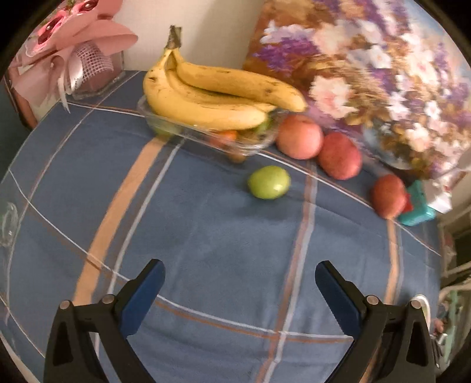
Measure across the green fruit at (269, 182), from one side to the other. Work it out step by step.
True size ≈ 4.0 cm
Opposite edges: (269, 165), (269, 199)
Size in the image = 199 - 165 = 34 px
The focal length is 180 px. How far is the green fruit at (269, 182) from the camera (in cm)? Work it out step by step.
Distance from the camera = focal length * true size / size in the image = 180 * 4.0 / 34 = 21.2 cm
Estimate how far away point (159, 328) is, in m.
0.142
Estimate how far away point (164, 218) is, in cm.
18.9
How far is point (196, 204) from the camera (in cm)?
20.3
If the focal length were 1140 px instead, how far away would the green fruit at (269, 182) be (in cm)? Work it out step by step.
Distance from the camera = focal length * true size / size in the image = 1140 * 4.0 / 34 = 134.1 cm
